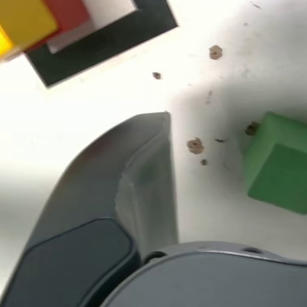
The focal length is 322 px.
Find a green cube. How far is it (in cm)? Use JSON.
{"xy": [290, 164], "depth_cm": 17.4}
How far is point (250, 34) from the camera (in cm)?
18.1
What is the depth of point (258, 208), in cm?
24.4
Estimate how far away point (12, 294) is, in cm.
6.2
